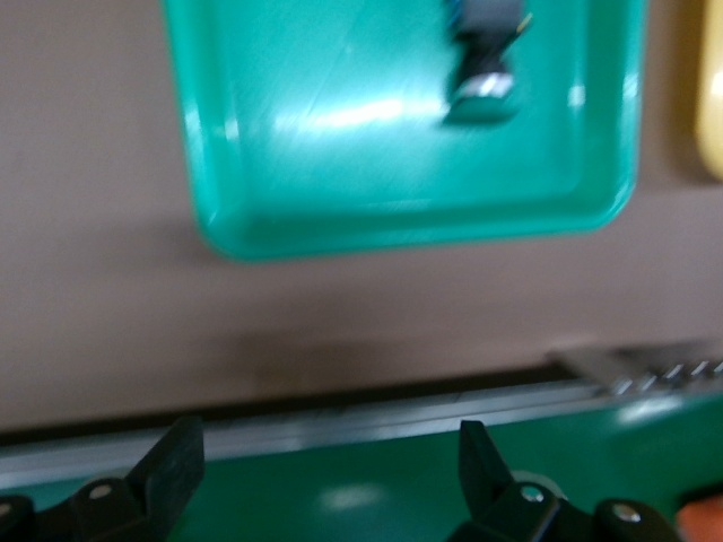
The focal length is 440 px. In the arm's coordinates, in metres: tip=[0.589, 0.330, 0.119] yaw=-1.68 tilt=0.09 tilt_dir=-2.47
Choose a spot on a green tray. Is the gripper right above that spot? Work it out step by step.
Green tray: pixel (338, 213)
Where the gripper would land: (333, 330)
Error right in the picture ≈ 0.005 m
Error up in the picture ≈ 0.075 m
Picture right, in the arm's axes = (cos(yaw), sin(yaw)) = (cos(-1.68), sin(-1.68)) = (-0.109, -0.994)
Picture up, in the arm's axes = (-sin(yaw), cos(yaw)) = (0.994, -0.109)
Move = error right · picture right + error up · picture up = 0.005 · (-0.109, -0.994) + 0.075 · (0.994, -0.109) = (0.074, -0.013) m
Goal = tip + move = (0.589, 0.330) + (0.074, -0.013) = (0.663, 0.317) m
Distance to move = √(0.074² + (-0.013)²) = 0.075 m
Lined up (within 0.02 m)? 0.075 ≥ 0.02, so no
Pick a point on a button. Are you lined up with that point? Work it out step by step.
Button: pixel (486, 69)
Where the gripper would land: (333, 330)
Error right in the picture ≈ 0.086 m
Error up in the picture ≈ 0.153 m
Picture right, in the arm's axes = (cos(yaw), sin(yaw)) = (cos(-1.68), sin(-1.68)) = (-0.109, -0.994)
Picture up, in the arm's axes = (-sin(yaw), cos(yaw)) = (0.994, -0.109)
Move = error right · picture right + error up · picture up = 0.086 · (-0.109, -0.994) + 0.153 · (0.994, -0.109) = (0.143, -0.102) m
Goal = tip + move = (0.589, 0.330) + (0.143, -0.102) = (0.732, 0.228) m
Distance to move = √(0.143² + (-0.102)²) = 0.176 m
Lined up (within 0.02 m)? 0.176 ≥ 0.02, so no
